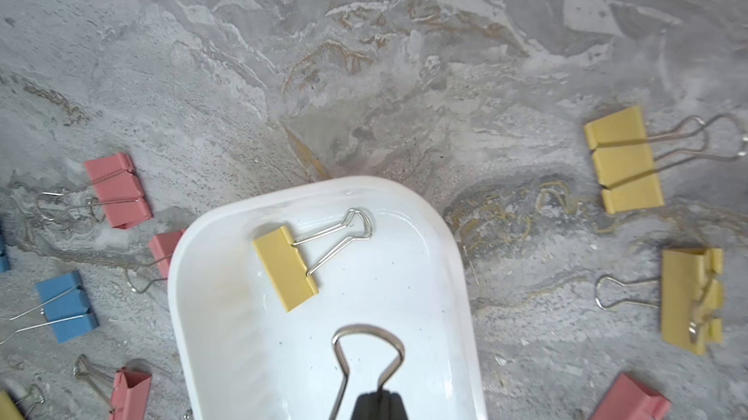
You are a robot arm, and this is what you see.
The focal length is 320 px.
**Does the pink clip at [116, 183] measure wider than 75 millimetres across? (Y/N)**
N.

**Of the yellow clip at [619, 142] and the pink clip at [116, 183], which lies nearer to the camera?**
yellow clip

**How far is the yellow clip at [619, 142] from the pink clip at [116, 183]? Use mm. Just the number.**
343

